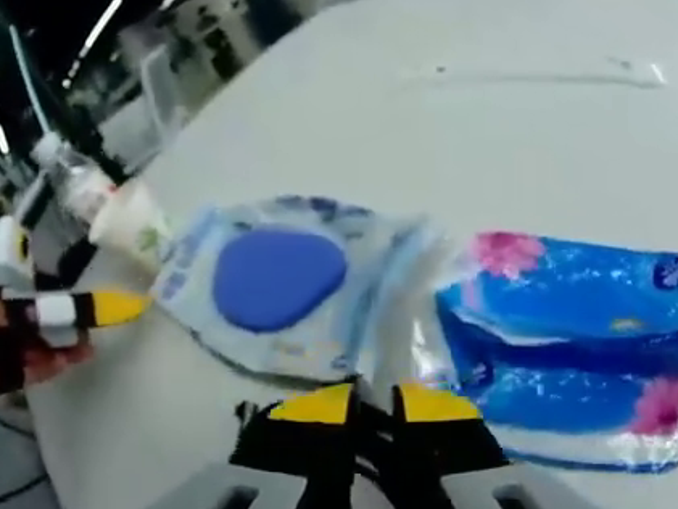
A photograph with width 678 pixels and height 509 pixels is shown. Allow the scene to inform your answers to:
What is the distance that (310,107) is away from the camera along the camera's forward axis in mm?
377

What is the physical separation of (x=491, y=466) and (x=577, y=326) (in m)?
0.08

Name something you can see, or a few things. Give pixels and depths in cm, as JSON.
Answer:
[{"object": "blue tissue pack", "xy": [582, 347], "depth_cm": 10.2}, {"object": "table", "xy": [558, 161], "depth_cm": 18.2}, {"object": "thin white strip", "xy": [549, 73], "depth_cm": 23.6}, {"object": "wipes pack", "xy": [276, 282], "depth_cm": 20.7}]

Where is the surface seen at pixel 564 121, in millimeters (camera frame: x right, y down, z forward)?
(165, -96, 197)

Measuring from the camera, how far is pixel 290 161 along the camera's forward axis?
1.030 ft

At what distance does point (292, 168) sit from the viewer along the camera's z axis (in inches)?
12.01

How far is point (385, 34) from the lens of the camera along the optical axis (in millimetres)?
453

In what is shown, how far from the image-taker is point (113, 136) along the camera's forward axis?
1.51 m

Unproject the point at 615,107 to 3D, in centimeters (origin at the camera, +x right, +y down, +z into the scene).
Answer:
(21.3, -11.2, 18.1)

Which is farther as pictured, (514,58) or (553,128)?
(514,58)

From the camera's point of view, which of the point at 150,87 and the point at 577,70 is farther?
the point at 150,87

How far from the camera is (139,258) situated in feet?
0.85

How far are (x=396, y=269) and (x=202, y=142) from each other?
0.43 meters

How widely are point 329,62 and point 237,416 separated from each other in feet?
1.59

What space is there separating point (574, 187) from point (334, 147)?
8.01 inches

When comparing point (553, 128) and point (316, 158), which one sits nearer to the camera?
point (553, 128)

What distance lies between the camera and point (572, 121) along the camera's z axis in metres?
0.19

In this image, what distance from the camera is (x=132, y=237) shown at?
0.25m
